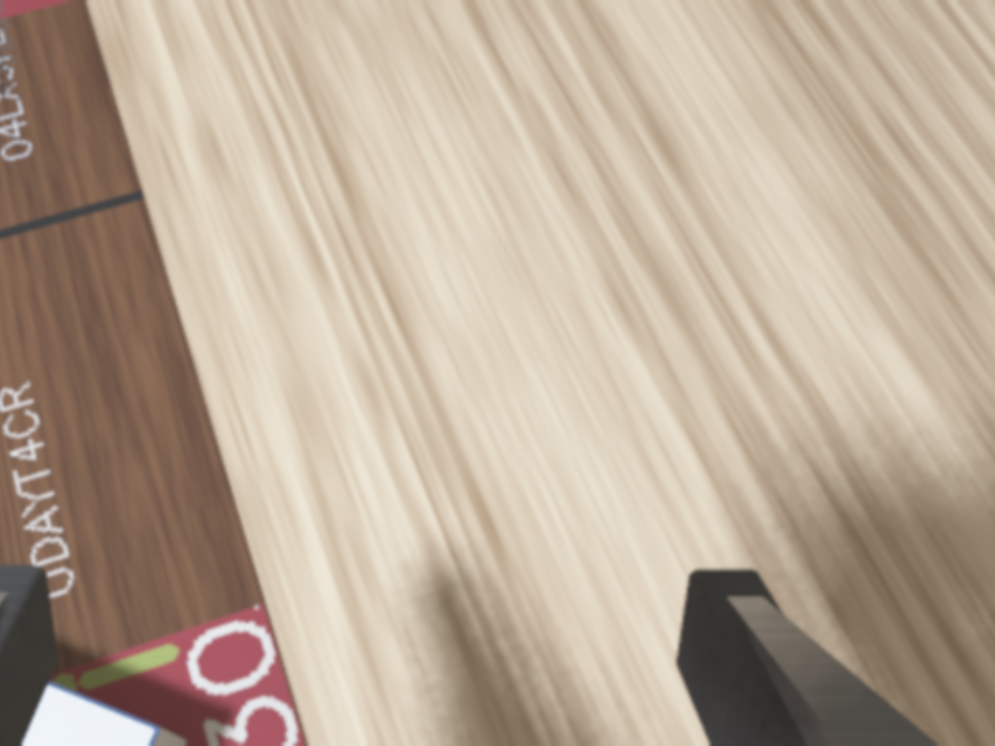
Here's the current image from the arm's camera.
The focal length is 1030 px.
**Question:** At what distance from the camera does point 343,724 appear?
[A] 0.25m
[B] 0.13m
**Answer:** [A] 0.25m

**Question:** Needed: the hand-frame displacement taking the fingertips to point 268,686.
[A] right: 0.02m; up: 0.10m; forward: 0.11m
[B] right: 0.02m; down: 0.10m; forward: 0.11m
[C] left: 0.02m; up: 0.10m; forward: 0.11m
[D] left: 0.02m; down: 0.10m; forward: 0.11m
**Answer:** [D] left: 0.02m; down: 0.10m; forward: 0.11m

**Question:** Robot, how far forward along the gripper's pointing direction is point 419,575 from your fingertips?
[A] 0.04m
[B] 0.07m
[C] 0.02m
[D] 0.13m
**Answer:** [D] 0.13m

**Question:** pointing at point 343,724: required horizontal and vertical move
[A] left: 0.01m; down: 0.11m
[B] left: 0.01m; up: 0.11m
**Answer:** [A] left: 0.01m; down: 0.11m

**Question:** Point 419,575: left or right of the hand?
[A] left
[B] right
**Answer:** [B] right

